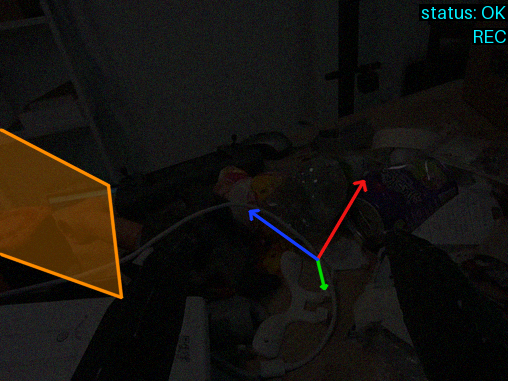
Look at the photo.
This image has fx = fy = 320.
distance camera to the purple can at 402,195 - 11.2 in
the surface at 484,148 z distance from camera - 13.2 in
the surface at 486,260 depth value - 8.9 in
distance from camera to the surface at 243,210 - 12.1 in
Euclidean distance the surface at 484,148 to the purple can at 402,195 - 5.1 in
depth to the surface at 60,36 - 36.3 in
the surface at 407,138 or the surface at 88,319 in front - The surface at 88,319
